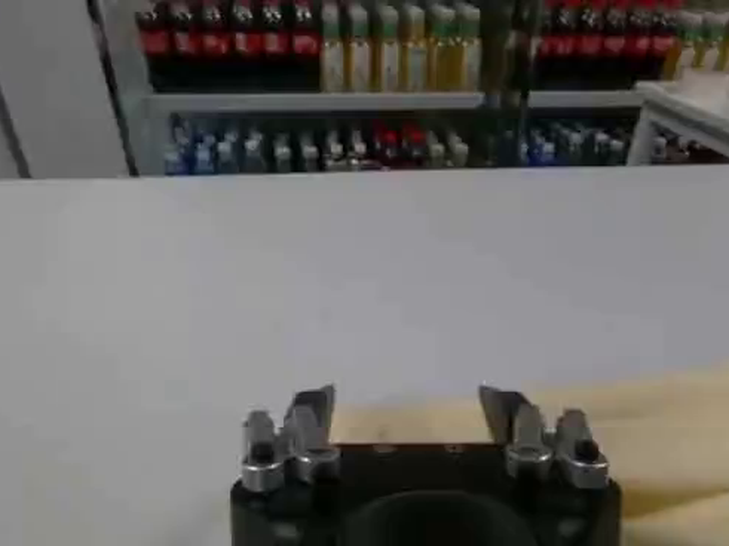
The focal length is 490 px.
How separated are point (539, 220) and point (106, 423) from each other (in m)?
0.42

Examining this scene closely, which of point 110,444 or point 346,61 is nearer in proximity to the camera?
point 110,444

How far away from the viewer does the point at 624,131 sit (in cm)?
147.9

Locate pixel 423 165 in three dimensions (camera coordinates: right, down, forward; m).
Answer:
(0.172, -0.309, 1.409)

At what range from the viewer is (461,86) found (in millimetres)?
1316

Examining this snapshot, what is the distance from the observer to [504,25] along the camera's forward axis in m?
1.19

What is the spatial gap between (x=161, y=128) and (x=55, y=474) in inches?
50.26

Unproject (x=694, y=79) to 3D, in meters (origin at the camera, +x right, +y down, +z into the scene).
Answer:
(0.745, -0.438, 1.079)

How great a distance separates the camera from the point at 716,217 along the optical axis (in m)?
0.52

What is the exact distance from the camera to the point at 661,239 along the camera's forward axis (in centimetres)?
47.3

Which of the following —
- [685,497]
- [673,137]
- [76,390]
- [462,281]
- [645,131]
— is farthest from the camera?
[673,137]

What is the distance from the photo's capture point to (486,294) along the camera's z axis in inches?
15.39

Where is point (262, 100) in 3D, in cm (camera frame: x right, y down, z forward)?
(-25.7, -43.5, 124.5)

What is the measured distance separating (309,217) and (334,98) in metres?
0.86

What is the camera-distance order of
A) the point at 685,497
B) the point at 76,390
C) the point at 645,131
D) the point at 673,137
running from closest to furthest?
the point at 685,497
the point at 76,390
the point at 645,131
the point at 673,137

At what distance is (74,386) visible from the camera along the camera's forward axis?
0.30 meters

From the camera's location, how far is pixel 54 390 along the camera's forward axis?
0.30 meters

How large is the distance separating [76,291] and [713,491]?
17.21 inches

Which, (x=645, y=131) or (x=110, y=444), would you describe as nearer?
(x=110, y=444)

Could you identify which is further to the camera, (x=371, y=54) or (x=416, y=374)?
(x=371, y=54)

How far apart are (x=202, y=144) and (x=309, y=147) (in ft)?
0.99

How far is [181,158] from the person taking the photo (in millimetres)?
1343

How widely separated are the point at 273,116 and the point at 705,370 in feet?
4.62
